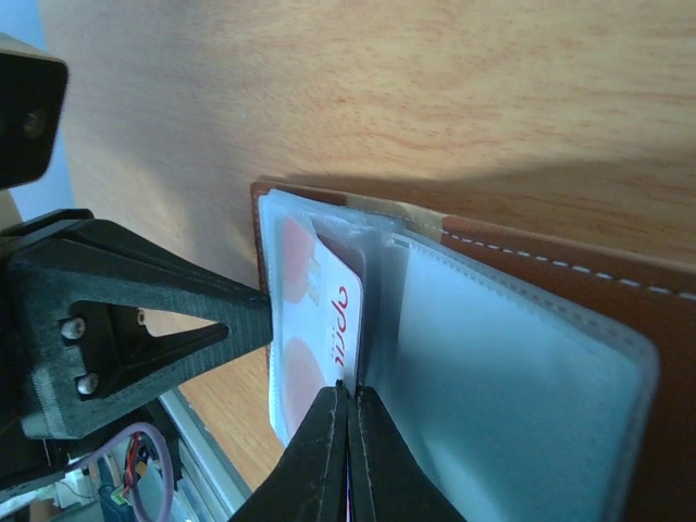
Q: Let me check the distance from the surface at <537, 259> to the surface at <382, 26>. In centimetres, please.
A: about 6.4 cm
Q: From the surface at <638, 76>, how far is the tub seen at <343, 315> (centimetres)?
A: tub not found
